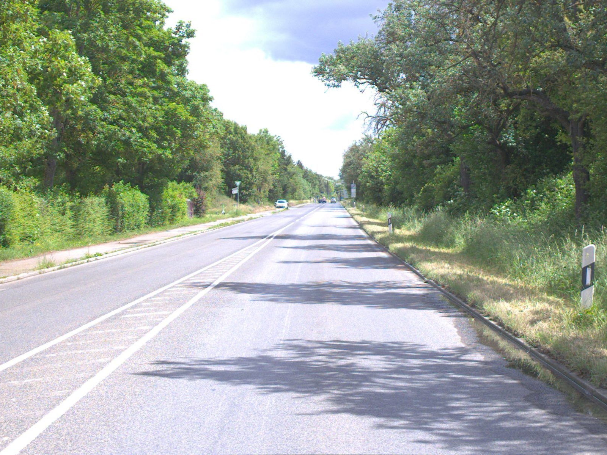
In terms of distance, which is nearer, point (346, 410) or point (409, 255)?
point (346, 410)

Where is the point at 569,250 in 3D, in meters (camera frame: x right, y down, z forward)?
(5.43, 0.46, 26.52)

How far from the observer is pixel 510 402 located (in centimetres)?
1011

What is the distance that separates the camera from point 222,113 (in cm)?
7867

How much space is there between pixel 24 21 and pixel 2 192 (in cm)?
1105

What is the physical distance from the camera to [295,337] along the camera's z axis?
1473 cm

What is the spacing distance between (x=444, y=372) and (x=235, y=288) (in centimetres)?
1126

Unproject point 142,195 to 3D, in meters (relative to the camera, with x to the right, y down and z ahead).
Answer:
(-8.63, -1.68, 69.70)

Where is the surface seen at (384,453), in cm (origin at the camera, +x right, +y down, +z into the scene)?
(50, 138, 802)

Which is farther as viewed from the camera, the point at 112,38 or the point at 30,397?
the point at 112,38

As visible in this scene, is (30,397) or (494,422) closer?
(494,422)

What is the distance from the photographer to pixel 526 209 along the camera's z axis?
4093 cm

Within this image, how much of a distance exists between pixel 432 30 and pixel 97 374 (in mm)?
33906

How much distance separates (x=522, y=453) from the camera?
8.06 metres

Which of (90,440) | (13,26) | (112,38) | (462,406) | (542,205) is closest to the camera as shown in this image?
(90,440)

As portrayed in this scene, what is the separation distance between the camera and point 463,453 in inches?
318

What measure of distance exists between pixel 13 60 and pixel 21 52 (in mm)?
496

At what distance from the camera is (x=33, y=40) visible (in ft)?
110

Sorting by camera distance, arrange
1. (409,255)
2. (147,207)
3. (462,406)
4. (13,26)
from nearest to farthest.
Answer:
(462,406)
(13,26)
(409,255)
(147,207)

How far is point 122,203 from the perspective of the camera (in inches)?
2444

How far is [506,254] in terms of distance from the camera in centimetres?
2929

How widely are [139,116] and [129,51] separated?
4.53 meters

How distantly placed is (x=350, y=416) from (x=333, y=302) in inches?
416
